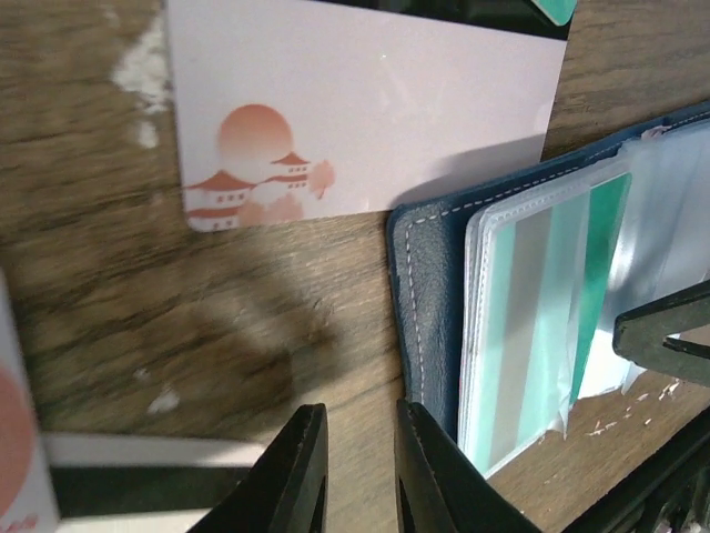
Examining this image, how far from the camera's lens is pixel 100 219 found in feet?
0.209

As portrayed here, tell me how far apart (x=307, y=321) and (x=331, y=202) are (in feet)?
0.084

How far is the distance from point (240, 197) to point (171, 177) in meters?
0.011

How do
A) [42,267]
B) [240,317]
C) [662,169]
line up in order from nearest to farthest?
[42,267] < [240,317] < [662,169]

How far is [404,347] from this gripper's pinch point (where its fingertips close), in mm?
21

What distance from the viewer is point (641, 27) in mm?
111

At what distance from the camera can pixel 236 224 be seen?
7.4 cm

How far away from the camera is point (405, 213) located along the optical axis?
0.089 meters

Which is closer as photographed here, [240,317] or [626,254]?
[240,317]

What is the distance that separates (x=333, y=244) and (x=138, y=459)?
55 millimetres

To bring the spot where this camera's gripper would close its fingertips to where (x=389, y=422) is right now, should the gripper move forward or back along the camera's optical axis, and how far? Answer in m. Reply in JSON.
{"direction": "forward", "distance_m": 0.025}

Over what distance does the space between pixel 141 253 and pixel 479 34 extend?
0.075 meters

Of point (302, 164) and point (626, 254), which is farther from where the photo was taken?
point (626, 254)

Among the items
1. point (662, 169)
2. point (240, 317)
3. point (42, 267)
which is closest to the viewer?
point (42, 267)

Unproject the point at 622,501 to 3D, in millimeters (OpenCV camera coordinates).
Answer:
(182, 159, 297)

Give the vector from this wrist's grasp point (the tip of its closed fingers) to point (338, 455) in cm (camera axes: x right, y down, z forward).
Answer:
(-0.6, 1.4, 1.9)

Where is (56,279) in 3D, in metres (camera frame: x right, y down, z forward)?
(-0.045, 0.001, 0.063)

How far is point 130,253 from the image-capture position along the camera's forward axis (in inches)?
2.66

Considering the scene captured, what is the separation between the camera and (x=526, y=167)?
0.352 ft

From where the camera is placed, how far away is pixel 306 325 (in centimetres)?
9.1

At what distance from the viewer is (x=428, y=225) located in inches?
3.64

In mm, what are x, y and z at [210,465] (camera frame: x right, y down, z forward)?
(-32, 41, 92)

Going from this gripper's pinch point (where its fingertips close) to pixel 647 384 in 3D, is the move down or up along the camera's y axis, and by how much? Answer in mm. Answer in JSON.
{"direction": "down", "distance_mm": 25}

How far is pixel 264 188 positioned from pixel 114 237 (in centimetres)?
2.4

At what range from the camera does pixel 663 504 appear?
1.021ft

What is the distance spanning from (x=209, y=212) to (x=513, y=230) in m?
0.061

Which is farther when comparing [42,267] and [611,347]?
[611,347]
